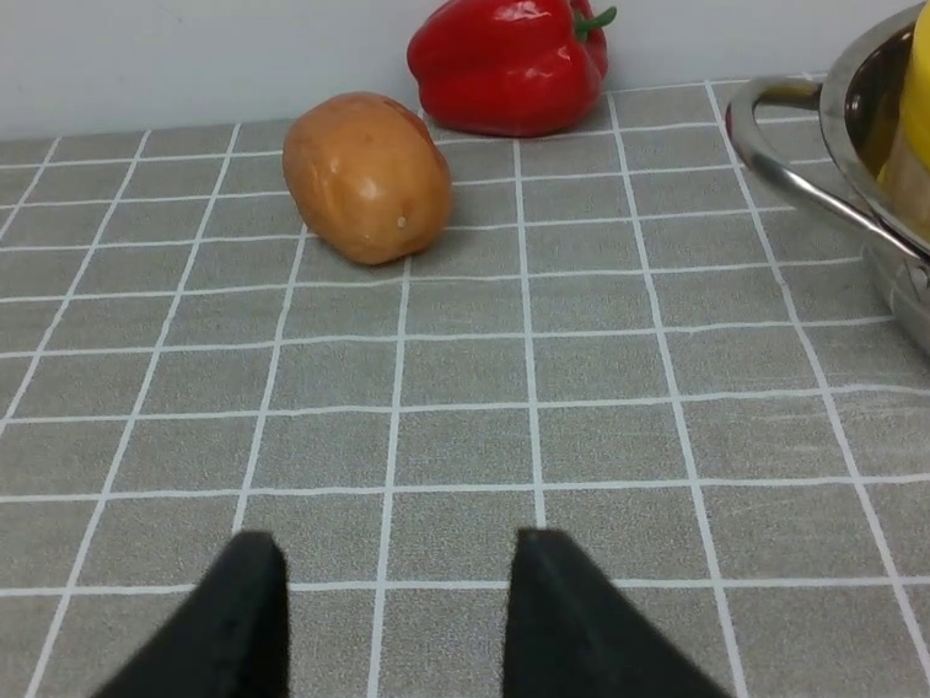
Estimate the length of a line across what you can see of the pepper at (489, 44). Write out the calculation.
Physical span: about 8.7 cm
Edge pixels: (415, 35), (607, 59)
Span in the image = sqrt((607 - 415)^2 + (59 - 35)^2) = 193 px
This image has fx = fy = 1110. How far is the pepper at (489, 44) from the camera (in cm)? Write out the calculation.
Distance from the camera = focal length * physical span / span in the image = 1110 * 8.7 / 193 = 50.0 cm
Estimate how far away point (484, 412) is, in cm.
35.8
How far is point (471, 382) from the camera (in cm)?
37.2
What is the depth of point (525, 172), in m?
0.480
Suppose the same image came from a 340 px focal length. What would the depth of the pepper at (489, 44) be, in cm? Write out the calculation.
Distance from the camera = focal length * physical span / span in the image = 340 * 8.7 / 193 = 15.3 cm
